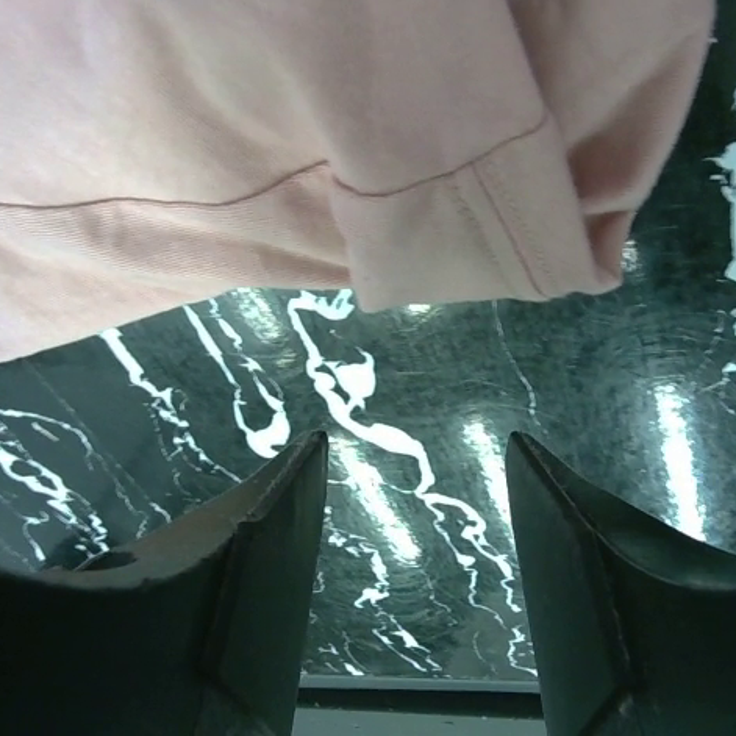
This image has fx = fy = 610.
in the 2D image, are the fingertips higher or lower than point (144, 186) Lower
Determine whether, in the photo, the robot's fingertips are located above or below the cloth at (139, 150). Below
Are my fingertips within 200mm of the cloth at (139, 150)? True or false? True
